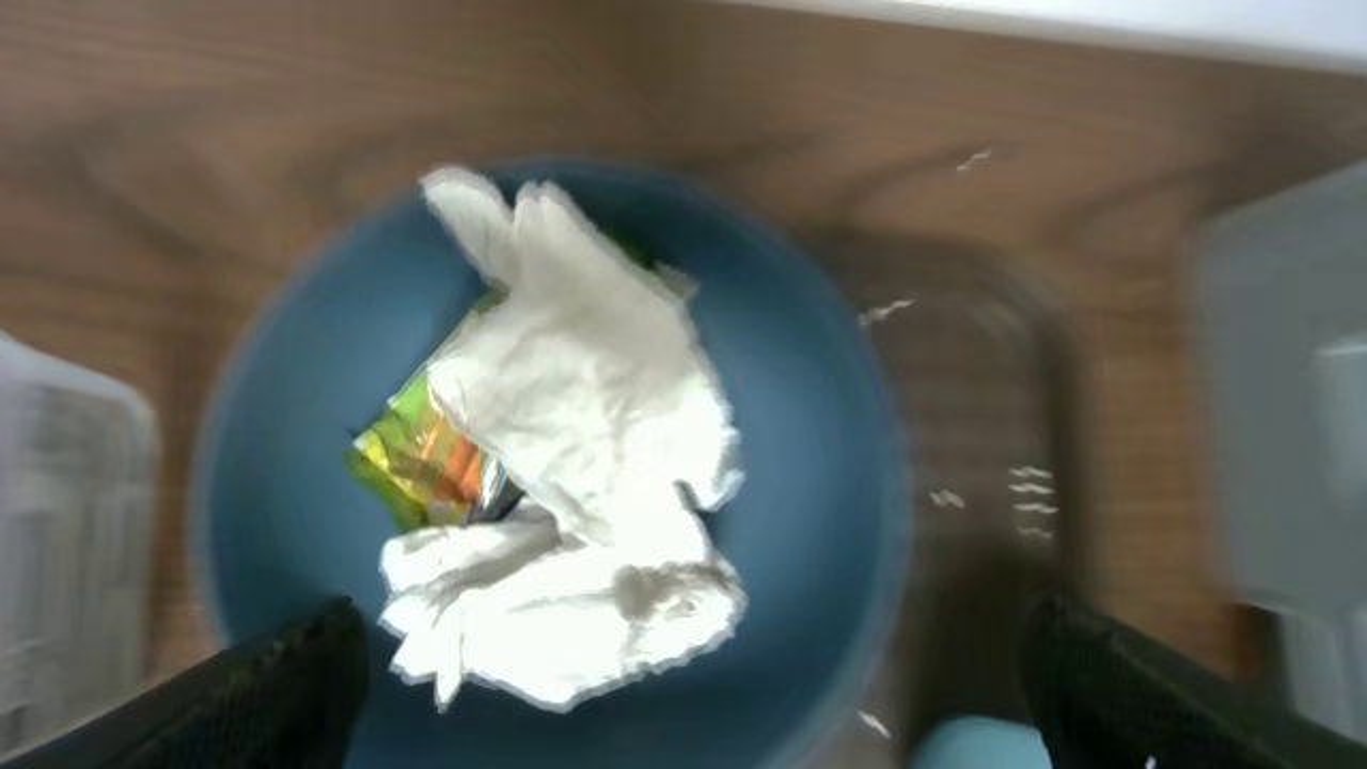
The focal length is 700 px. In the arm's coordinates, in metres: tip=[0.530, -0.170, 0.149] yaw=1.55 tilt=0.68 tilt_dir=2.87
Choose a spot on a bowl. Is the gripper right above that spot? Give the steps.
Bowl: at (742, 708)
Spot straight below the gripper: (611, 577)
Gap right in the image ≈ 0.044 m
Gap up in the image ≈ -0.042 m
Image right, in the arm's axes = (cos(yaw), sin(yaw)) = (cos(1.55), sin(1.55)) = (0.021, 1.000)
Image up, in the arm's axes = (-sin(yaw), cos(yaw)) = (-1.000, 0.021)
Move = gap right × image right + gap up × image up = 0.044 × (0.021, 1.000) + (-0.042) × (-1.000, 0.021) = (0.043, 0.043) m
Goal = tip + move = (0.530, -0.170) + (0.043, 0.043) = (0.573, -0.127) m
Distance to move = √(0.043² + 0.043²) = 0.061 m
Lined up (within 0.02 m)? 0.061 ≥ 0.02, so no
